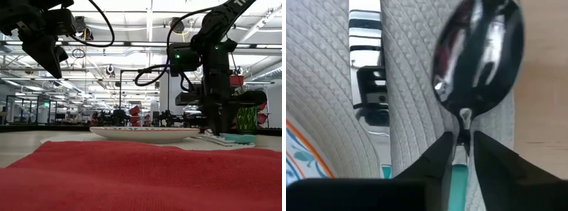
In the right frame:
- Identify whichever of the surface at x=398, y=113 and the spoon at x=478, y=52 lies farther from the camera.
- the surface at x=398, y=113
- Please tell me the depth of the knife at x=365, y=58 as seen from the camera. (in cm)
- I'd estimate 9.0 centimeters.
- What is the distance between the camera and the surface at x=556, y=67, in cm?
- It's 8.7 centimeters away.
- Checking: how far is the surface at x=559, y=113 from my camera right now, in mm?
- 97 millimeters.
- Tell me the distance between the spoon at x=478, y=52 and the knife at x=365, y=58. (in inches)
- Close to 2.0 inches.
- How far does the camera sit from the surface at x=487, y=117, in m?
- That's 0.098 meters.
